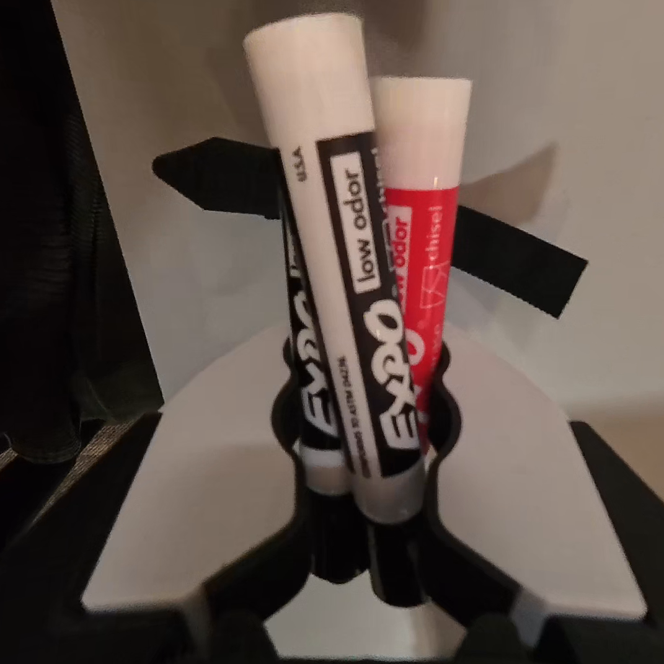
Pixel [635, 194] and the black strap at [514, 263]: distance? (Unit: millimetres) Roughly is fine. Estimated: 48 mm.
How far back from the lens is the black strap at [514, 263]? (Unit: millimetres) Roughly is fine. About 167 mm.
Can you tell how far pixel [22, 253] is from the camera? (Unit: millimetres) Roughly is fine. About 252 mm.
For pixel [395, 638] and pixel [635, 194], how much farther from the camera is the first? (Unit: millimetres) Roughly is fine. by 96 mm
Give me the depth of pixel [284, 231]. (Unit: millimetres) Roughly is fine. Depth: 104 mm.
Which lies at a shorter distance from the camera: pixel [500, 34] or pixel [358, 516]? The nearer one is pixel [358, 516].
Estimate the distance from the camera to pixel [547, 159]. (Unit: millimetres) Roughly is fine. Depth: 168 mm.
